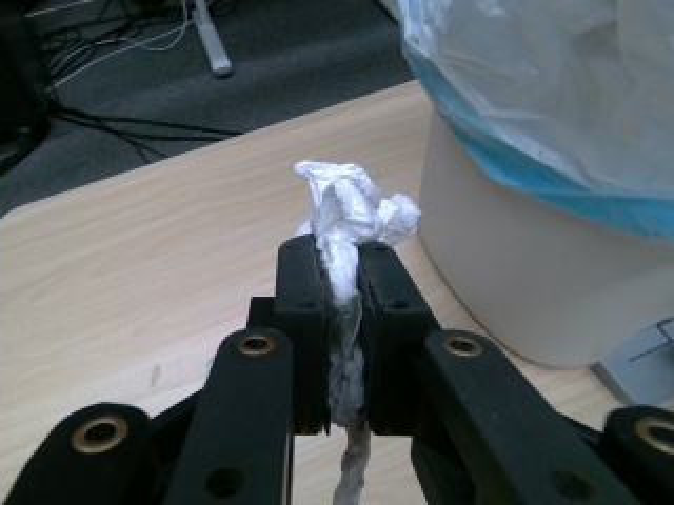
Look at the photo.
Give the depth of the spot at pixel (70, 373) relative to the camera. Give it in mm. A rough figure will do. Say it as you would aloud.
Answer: three hundred four millimetres
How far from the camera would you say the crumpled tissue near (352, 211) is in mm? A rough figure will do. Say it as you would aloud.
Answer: one hundred eleven millimetres
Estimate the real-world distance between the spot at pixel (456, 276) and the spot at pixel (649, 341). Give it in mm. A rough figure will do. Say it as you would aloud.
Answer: one hundred twenty-seven millimetres
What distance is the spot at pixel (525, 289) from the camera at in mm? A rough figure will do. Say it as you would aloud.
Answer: two hundred sixty-five millimetres
